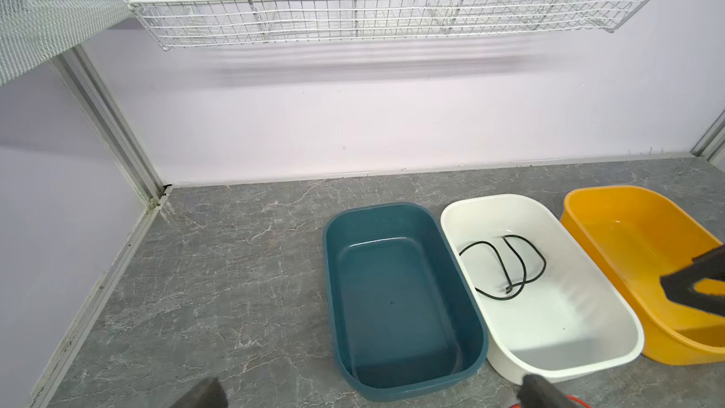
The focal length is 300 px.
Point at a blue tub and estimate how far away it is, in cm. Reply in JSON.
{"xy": [408, 328], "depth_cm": 38.2}
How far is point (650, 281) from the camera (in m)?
0.42
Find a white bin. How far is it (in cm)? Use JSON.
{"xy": [567, 331], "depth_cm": 37.6}
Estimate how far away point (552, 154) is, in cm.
65.0
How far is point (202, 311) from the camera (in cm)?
41.1
